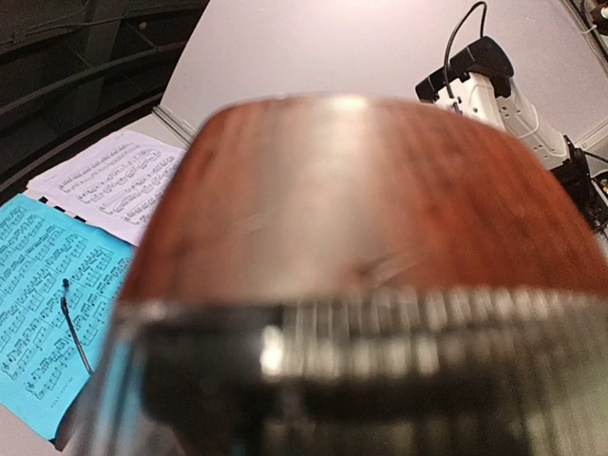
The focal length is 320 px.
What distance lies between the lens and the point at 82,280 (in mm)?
250

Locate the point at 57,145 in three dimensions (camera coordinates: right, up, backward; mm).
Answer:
(-2202, 794, -2086)

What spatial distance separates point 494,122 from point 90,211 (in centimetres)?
46.4

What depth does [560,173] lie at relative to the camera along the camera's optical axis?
0.435m

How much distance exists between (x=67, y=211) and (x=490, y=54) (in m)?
0.528

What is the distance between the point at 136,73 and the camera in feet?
8.940

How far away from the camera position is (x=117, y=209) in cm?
32.9

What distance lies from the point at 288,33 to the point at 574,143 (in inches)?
30.45

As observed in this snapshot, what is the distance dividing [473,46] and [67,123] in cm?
311.4

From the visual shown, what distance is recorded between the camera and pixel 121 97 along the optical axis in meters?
2.590

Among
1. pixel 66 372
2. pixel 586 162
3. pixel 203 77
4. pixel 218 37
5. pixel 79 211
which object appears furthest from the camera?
pixel 203 77

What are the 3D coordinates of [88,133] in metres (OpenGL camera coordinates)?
(-2.033, 0.948, -2.322)

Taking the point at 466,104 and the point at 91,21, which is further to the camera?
the point at 91,21

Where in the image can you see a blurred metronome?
(361,210)

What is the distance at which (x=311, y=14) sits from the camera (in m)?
0.639

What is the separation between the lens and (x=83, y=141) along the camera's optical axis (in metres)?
2.285

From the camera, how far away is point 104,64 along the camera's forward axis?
1955mm

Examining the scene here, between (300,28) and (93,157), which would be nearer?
(93,157)
